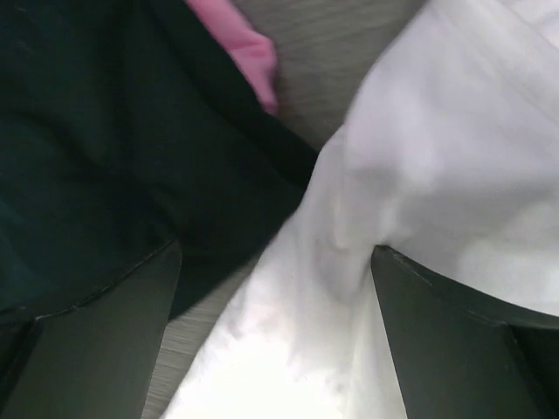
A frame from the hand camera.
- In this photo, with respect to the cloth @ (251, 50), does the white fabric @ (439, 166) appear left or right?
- right
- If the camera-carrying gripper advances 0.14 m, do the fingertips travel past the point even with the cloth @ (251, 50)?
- yep
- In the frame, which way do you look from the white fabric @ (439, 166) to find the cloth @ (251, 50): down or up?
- up
